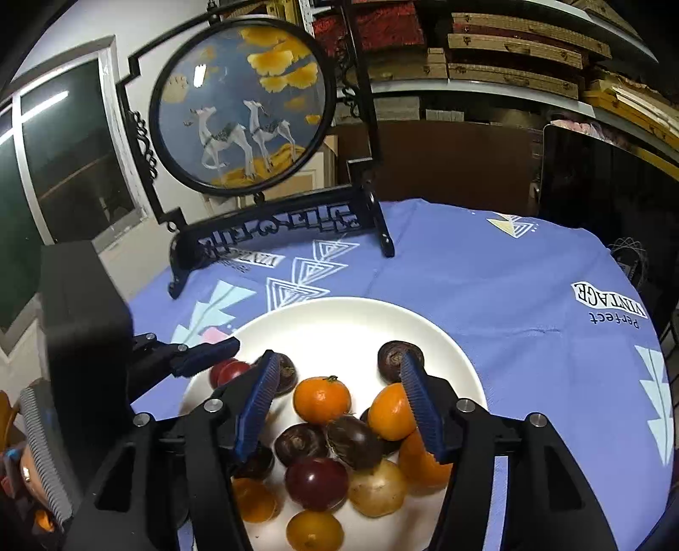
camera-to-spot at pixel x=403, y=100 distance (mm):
845
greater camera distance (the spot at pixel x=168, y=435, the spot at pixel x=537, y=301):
spot at pixel x=537, y=301
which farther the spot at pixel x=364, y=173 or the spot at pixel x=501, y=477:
spot at pixel x=364, y=173
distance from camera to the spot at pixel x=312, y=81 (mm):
283
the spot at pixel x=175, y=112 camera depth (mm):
279
